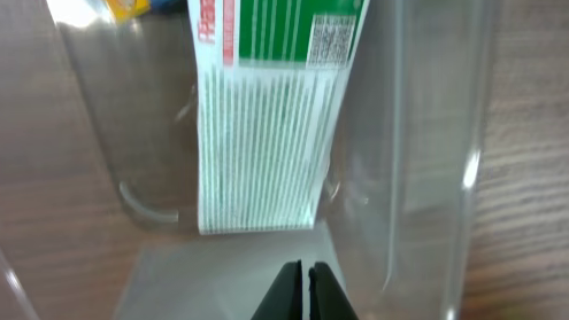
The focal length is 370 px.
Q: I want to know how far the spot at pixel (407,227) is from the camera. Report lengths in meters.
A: ~0.202m
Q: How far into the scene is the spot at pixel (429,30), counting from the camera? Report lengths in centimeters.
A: ~16.0cm
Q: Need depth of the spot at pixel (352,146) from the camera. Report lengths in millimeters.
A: ~180mm
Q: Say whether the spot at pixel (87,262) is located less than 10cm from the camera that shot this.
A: no
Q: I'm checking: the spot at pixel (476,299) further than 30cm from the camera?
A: no
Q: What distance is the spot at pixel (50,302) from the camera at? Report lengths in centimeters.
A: ~20.9cm
